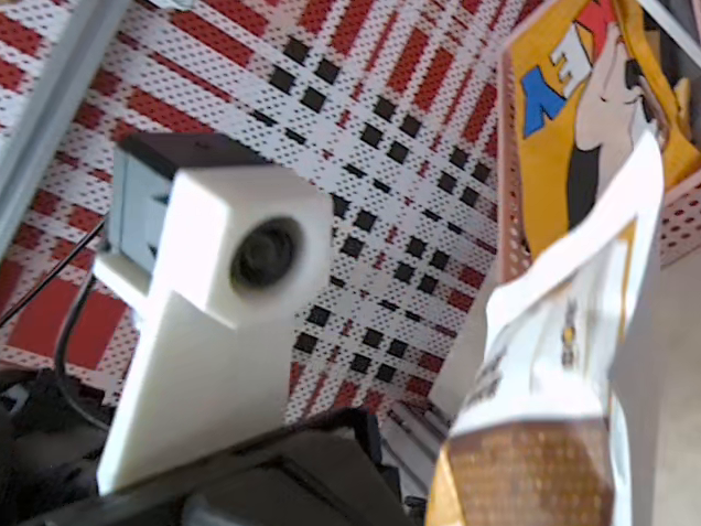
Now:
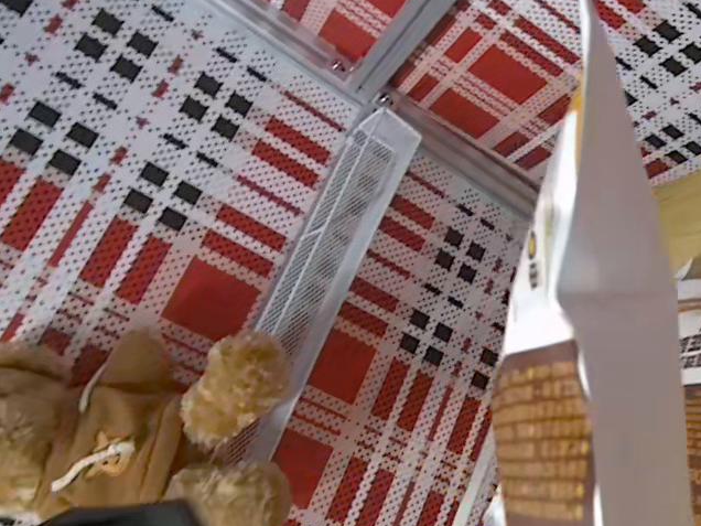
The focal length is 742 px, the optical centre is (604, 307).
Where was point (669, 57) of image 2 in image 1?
out of view
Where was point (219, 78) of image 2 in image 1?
out of view
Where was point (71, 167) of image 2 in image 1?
out of view
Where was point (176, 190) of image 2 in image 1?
out of view
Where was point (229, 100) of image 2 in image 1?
out of view
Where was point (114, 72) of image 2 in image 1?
out of view
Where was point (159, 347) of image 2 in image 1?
out of view
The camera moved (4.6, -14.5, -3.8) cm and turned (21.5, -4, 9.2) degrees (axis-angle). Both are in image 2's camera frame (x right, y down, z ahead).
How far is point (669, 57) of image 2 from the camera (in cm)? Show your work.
In image 1: out of view, so can't triangulate
Estimated depth ≈ 72.0 cm
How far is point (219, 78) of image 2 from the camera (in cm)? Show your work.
In image 1: out of view, so can't triangulate
Estimated depth ≈ 81.3 cm
